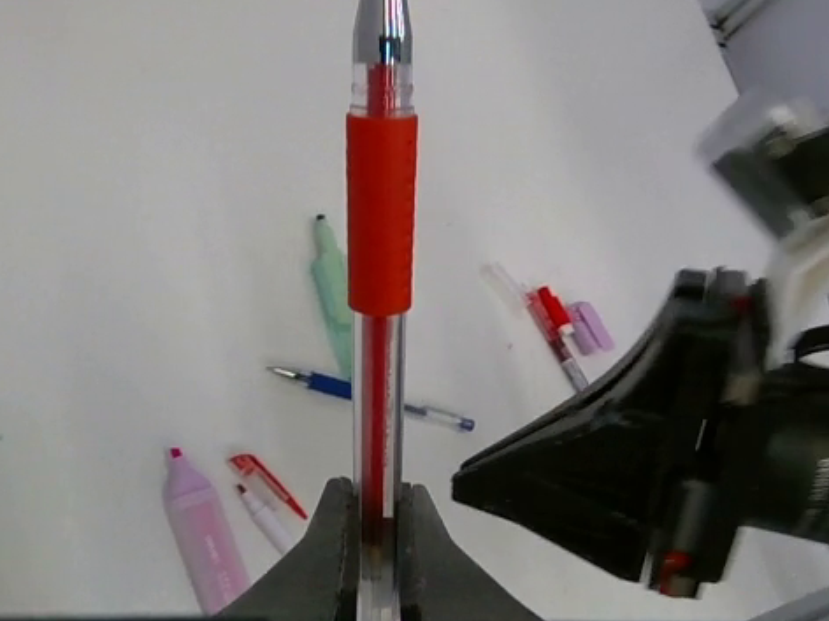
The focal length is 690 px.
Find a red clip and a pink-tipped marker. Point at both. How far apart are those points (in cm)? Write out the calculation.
Red clip: pixel (246, 465), depth ~ 36.2 cm
Pink-tipped marker: pixel (192, 502), depth ~ 33.5 cm
Gap across the image ~ 2.6 cm
Depth gap = 36.2 - 33.5 = 2.7 cm
Total distance = sqrt(gap across the image**2 + depth gap**2) = sqrt(2.6**2 + 2.7**2) = 3.7 cm
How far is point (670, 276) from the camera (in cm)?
61.1
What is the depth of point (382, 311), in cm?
10.5
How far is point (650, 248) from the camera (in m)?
0.61
